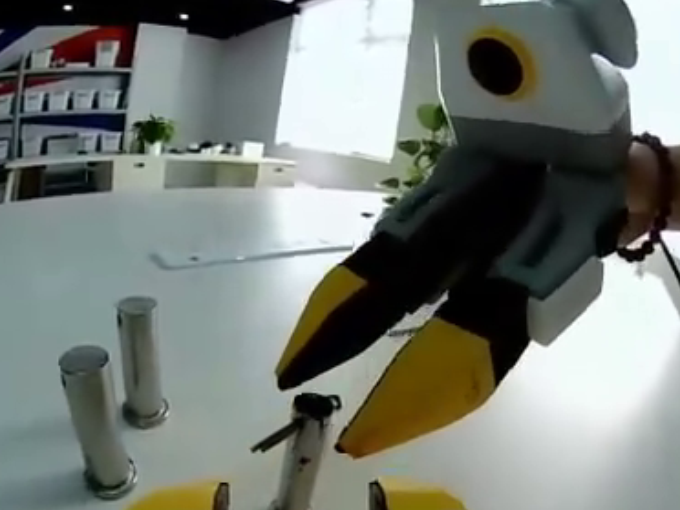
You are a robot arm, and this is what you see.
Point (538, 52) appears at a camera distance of 10.5 cm.
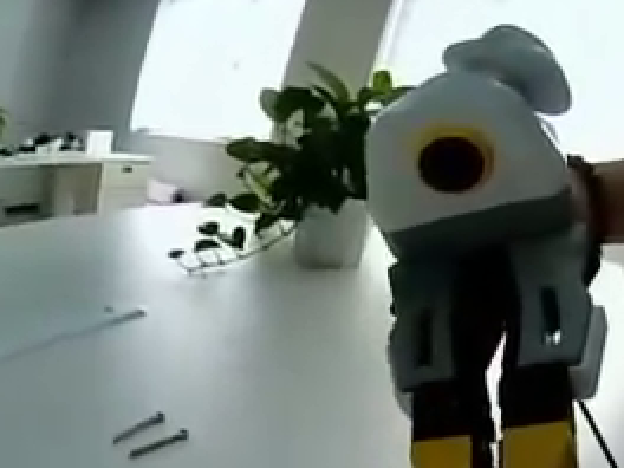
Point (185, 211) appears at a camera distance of 129.7 cm.
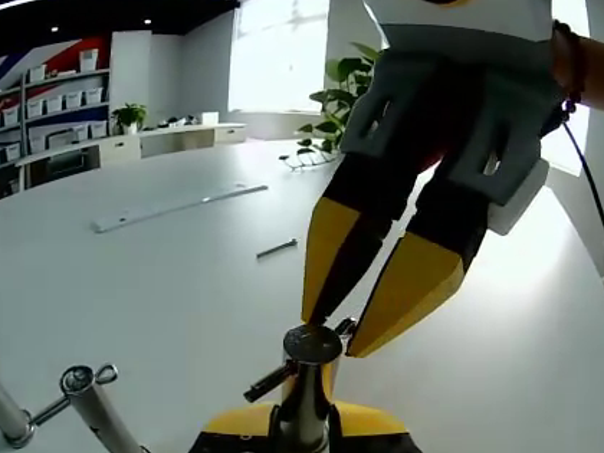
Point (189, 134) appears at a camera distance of 340.6 cm.
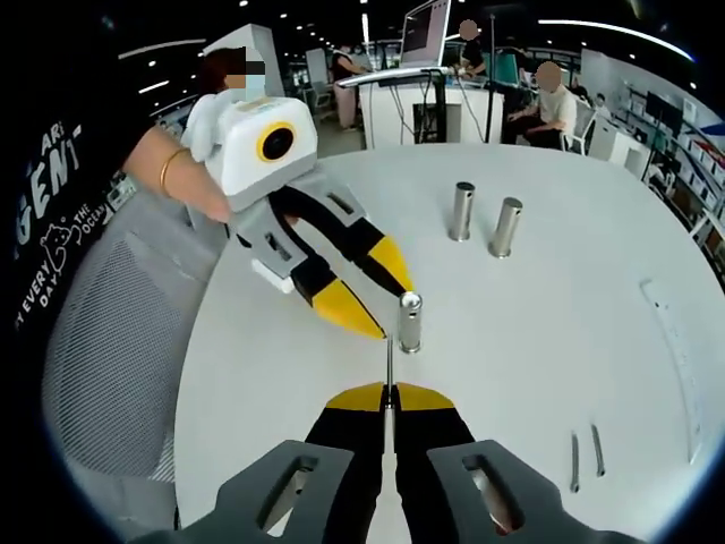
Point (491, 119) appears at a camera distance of 138.9 cm.
